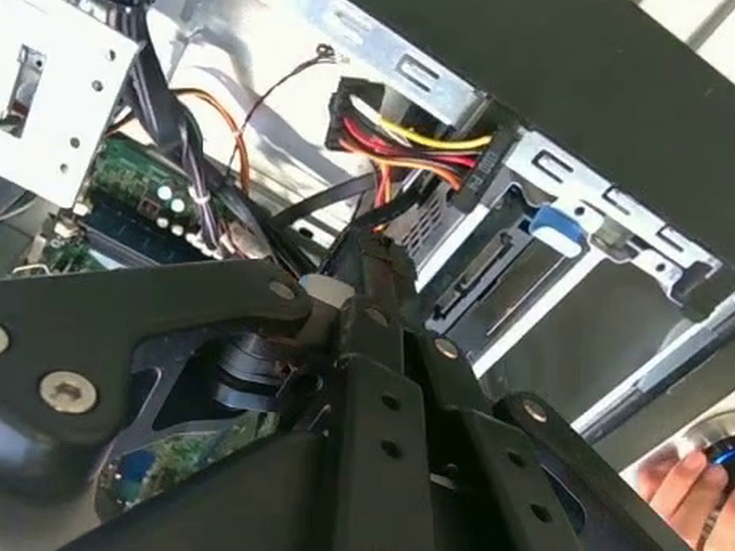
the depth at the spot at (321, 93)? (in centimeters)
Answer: Around 34 cm.
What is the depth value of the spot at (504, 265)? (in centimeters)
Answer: Approximately 22 cm.
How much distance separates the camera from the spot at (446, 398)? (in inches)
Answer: 4 in or so.
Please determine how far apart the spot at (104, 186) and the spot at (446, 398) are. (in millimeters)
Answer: It comes to 300 mm.
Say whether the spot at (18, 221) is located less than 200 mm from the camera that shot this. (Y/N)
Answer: N.
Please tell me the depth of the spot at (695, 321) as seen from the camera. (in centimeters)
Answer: I'd say 21 cm.
